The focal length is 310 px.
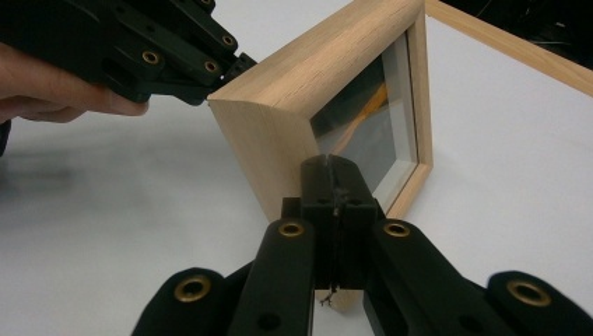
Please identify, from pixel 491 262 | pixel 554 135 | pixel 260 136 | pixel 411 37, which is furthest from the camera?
pixel 554 135

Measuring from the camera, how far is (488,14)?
1.277 metres

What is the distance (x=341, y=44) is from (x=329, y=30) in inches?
0.70

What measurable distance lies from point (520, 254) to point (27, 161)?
34.3 cm

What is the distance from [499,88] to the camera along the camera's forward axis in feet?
0.959

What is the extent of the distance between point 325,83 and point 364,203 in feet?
0.128

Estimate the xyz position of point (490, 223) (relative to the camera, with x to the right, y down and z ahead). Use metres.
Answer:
(0.127, 0.036, 0.198)

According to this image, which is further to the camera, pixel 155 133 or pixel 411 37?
pixel 155 133

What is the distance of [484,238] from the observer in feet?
0.625

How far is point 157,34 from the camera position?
0.115 m

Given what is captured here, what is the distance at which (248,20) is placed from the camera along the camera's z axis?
371 millimetres

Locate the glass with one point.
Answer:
[371, 122]

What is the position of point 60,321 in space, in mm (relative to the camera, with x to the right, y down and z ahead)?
(-122, 80, 157)

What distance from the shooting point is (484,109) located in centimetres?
27.2

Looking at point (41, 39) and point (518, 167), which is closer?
point (41, 39)

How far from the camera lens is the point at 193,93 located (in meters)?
0.124

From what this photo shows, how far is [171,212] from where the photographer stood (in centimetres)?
20.0

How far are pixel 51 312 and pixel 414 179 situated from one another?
8.70 inches
